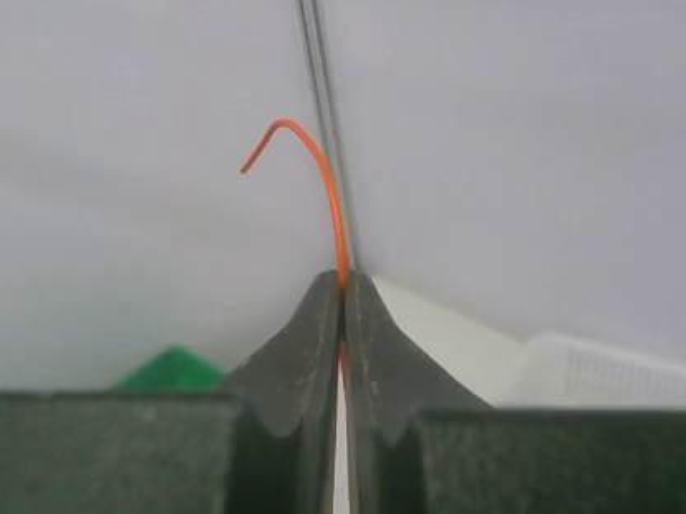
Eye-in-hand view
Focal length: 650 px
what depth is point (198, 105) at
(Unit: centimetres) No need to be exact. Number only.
92
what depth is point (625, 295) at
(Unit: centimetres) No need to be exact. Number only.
83
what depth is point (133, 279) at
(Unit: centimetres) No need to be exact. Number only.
95
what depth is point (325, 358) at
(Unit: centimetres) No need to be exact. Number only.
10
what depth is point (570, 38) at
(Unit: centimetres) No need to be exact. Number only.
71
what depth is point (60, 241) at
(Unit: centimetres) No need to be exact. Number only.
85
